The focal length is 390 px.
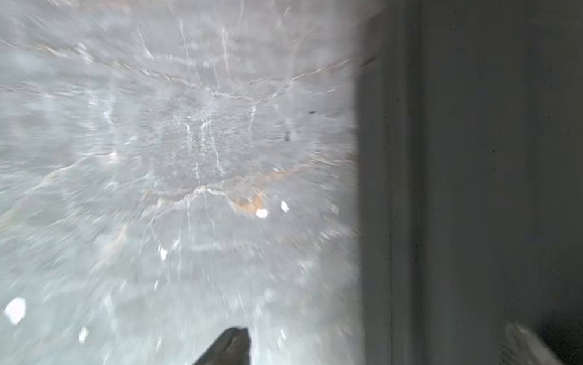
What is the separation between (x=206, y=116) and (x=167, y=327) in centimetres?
12.0

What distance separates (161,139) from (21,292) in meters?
0.10

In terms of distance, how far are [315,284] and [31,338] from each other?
0.15 meters

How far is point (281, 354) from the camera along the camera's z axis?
0.879 feet

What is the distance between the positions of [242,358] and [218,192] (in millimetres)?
166

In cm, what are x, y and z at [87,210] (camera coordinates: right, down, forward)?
(-11.1, 1.3, 25.2)

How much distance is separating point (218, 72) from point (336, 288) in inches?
6.10

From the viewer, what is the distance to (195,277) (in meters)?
0.26

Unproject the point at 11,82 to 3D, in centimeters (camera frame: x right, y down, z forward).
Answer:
(-14.8, -5.4, 24.5)

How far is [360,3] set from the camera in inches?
10.67

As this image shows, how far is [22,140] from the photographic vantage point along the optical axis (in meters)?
0.25

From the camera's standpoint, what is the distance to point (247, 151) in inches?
10.37

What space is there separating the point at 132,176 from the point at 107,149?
2.0 centimetres

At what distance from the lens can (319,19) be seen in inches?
10.54

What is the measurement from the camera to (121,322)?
0.840ft

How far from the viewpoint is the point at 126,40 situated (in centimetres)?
25.2

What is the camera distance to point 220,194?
0.859 ft

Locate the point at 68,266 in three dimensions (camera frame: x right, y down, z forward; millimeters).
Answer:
(-118, 41, 251)
